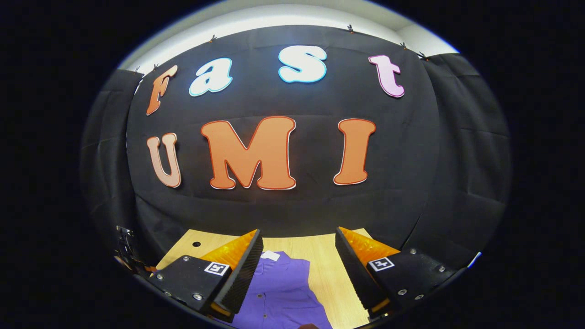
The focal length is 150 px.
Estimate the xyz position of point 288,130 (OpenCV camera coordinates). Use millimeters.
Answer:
(-17, -144, 483)

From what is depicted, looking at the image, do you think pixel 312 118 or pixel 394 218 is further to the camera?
pixel 394 218

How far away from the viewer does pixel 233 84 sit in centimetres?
42.6

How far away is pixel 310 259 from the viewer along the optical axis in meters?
0.56

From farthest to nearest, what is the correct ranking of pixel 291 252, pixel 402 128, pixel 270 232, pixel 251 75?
pixel 270 232 → pixel 291 252 → pixel 402 128 → pixel 251 75

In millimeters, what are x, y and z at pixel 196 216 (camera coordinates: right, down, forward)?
(-523, 297, 633)

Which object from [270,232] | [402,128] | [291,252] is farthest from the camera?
[270,232]

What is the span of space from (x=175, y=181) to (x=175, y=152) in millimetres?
164

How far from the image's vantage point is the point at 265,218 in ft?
2.12

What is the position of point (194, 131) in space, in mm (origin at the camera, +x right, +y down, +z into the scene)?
(-392, -166, 475)

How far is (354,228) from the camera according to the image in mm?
714

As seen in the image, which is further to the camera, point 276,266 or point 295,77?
point 276,266

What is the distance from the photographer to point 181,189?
0.56 m

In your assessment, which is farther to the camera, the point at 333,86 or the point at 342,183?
the point at 342,183

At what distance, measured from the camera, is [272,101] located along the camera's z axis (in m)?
0.45

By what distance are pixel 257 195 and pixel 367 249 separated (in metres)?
0.53

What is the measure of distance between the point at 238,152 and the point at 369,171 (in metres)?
0.53

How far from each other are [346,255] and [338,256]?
24.65 inches

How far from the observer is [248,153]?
50.5 cm

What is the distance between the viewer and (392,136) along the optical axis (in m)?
0.51

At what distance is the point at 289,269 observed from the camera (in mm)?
492

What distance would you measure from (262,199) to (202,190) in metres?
0.28

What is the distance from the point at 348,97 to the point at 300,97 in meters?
0.18
